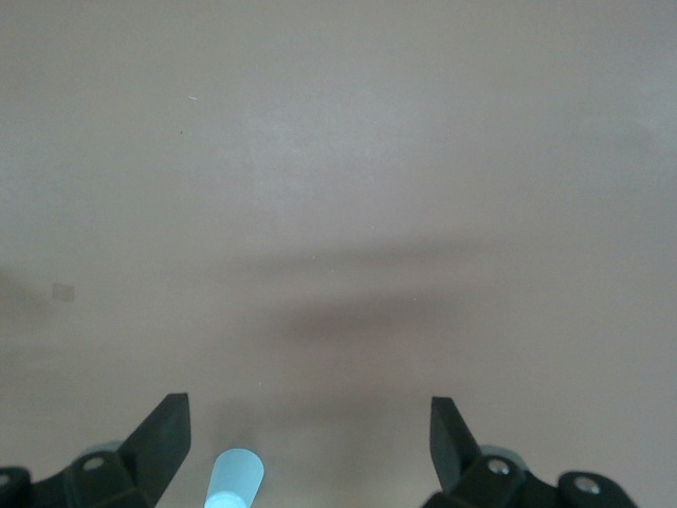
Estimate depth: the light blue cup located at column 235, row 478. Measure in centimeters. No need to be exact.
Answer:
Around 56 cm
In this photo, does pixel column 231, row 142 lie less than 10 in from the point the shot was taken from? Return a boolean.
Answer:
False
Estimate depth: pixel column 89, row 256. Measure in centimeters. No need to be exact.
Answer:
Around 56 cm
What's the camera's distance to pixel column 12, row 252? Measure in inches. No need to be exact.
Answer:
Around 22 in
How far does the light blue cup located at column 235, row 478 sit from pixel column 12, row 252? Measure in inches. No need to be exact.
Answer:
Around 17 in
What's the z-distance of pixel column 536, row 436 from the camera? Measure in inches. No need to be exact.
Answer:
Around 25 in
